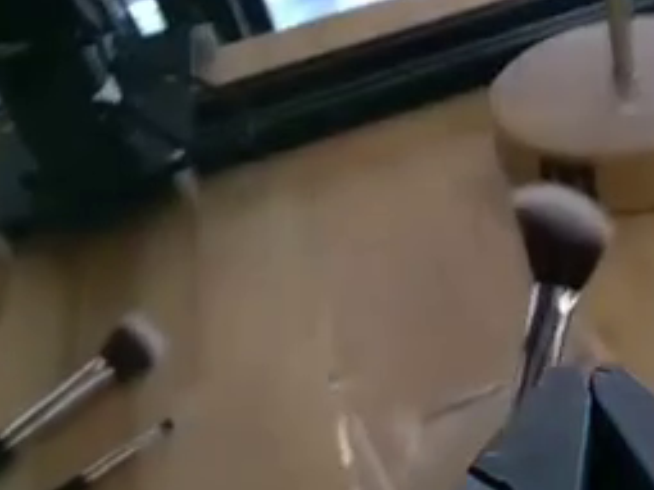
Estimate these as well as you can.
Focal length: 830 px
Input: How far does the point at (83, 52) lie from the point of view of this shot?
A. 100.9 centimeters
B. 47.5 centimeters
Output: B
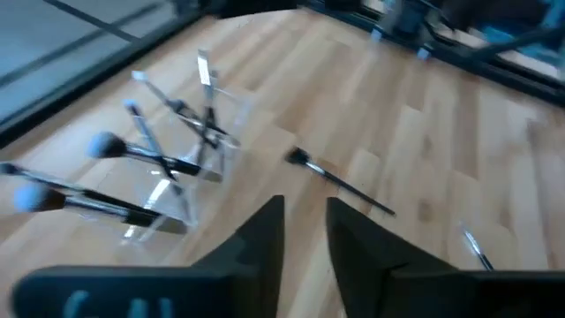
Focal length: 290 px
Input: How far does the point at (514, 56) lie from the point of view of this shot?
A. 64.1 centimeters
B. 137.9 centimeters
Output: A
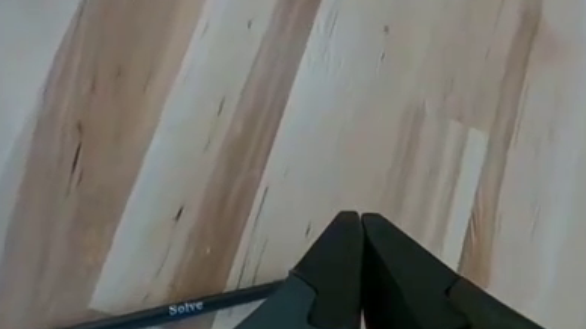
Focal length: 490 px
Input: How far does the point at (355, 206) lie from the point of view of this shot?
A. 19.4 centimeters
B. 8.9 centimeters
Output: A
